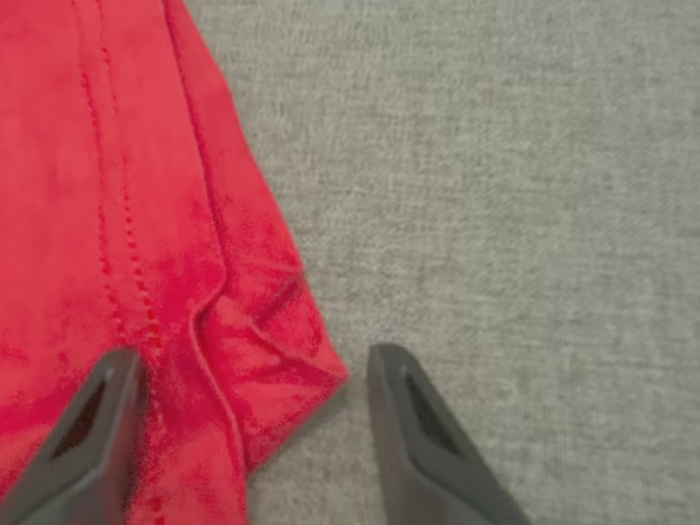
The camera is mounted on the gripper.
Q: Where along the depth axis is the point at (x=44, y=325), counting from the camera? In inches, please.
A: around 3.9 in
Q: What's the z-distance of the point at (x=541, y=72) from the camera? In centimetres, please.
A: around 14.0 cm
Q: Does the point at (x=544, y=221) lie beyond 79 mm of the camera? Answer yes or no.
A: yes
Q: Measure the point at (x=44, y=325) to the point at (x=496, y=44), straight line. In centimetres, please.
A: around 10.3 cm
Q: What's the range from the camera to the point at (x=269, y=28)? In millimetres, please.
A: around 147 mm
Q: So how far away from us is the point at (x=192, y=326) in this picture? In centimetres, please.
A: around 10.0 cm
